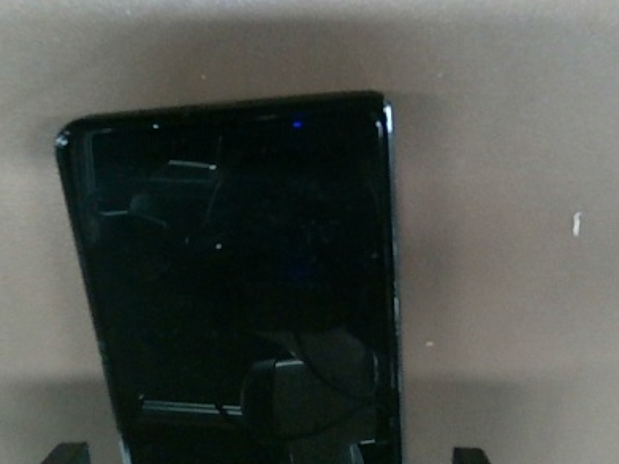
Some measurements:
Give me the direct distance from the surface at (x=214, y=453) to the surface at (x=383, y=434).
around 4.0 cm
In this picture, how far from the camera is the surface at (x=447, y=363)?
around 15.3 cm
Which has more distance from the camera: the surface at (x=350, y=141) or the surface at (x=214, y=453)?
the surface at (x=214, y=453)
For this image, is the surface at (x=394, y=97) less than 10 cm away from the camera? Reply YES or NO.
NO
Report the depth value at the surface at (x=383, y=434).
around 14.0 cm
